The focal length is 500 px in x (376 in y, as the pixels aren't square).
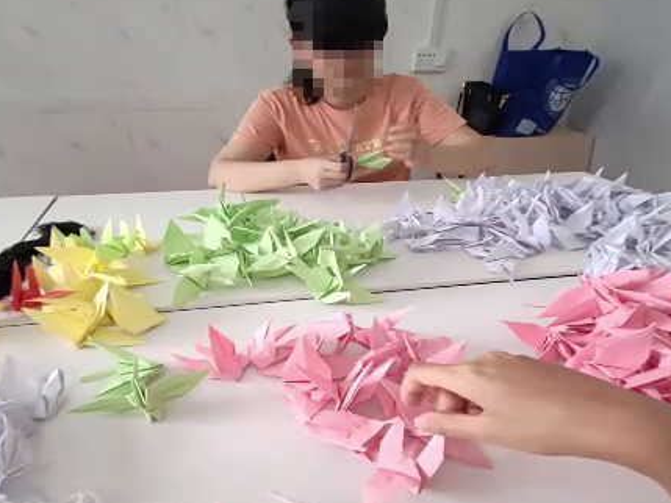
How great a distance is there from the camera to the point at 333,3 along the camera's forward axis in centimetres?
108.1

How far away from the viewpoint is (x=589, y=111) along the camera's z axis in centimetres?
229.7

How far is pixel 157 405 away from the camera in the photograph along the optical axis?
410 millimetres

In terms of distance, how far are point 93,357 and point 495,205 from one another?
69.3 cm

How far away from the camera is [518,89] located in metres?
2.082

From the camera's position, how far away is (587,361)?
397 mm

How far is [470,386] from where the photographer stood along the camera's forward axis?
0.873ft

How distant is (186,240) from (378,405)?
45.7cm

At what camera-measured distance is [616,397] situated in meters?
0.228

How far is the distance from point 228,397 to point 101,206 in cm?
74.5

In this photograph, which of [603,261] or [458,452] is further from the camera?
[603,261]

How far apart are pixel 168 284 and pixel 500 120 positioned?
5.886 feet

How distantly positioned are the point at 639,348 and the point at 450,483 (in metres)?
0.205

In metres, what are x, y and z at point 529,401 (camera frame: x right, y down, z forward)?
(0.101, 0.102, 0.238)

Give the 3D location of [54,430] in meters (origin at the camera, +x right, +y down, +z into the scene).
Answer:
(-0.247, 0.206, 0.401)

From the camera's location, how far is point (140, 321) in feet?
1.829

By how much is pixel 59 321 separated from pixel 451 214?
23.75 inches

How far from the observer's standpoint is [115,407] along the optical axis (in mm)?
413

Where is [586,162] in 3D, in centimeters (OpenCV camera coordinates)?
(108.9, -49.0, 231.5)
